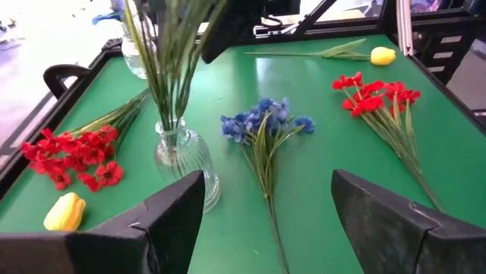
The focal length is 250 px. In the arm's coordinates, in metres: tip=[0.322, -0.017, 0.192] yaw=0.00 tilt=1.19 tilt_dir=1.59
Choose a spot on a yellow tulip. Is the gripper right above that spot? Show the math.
Yellow tulip: pixel (64, 215)
Going straight down, the gripper lands: below the picture
Offset right in the picture: about -0.240 m
Offset up in the picture: about 0.089 m
Picture right, in the arm's axes = (cos(yaw), sin(yaw)) = (cos(0.00), sin(0.00)) = (1.000, 0.000)
Picture up, in the arm's axes = (-sin(yaw), cos(yaw)) = (0.000, 1.000)
Move = offset right * picture right + offset up * picture up = -0.240 * (1.000, 0.000) + 0.089 * (0.000, 1.000) = (-0.240, 0.089) m
Goal = tip + move = (0.322, -0.017) + (-0.240, 0.089) = (0.082, 0.072) m
Distance to move = sqrt((-0.240)^2 + 0.089^2) = 0.256 m
Lined up (within 0.02 m)? 0.256 >= 0.02, so no
